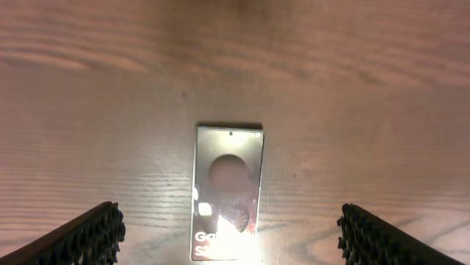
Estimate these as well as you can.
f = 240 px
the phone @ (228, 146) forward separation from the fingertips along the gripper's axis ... 0.162 m
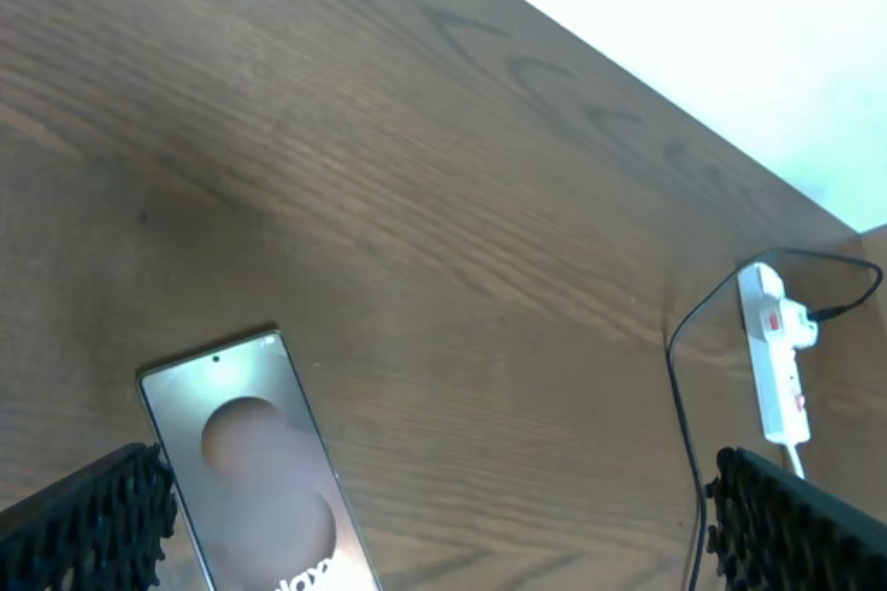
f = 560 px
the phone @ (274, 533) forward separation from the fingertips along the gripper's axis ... 0.131 m
